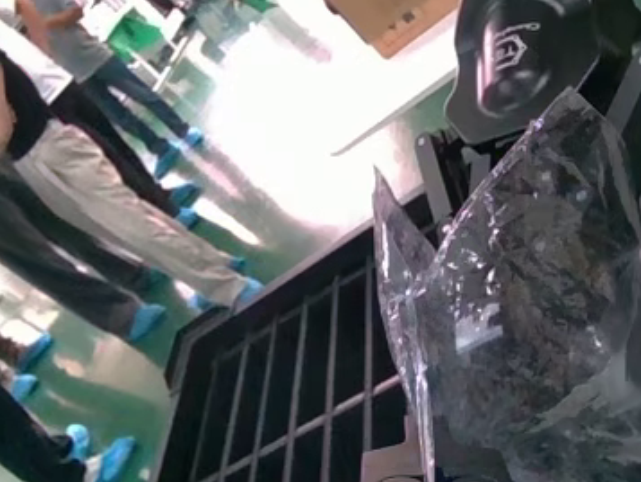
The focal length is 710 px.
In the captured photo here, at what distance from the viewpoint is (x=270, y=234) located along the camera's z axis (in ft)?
9.399

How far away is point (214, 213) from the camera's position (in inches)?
134.81

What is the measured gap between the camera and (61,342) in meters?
3.829

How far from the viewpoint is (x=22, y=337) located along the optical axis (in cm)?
433.3

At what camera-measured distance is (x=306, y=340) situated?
2.079 feet

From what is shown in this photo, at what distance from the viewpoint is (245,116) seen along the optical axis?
4.127 m

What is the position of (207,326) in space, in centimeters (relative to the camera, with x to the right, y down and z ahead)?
(-11.1, 8.3, 72.0)

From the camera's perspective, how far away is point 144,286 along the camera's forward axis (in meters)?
3.178

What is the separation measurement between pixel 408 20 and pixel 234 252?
192.6cm

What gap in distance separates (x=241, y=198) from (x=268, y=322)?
104.43 inches

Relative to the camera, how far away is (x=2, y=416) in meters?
2.291

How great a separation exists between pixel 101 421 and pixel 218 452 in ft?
8.061

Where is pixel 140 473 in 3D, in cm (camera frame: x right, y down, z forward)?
(-58.7, 76.2, 245.0)

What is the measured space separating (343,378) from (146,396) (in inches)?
92.39

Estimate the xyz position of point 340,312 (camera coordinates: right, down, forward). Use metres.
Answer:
(0.018, 0.061, 0.625)

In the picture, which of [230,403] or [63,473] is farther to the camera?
[63,473]

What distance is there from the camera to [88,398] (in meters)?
3.132

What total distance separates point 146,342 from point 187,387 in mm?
2490

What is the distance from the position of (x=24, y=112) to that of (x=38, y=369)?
1.852 metres
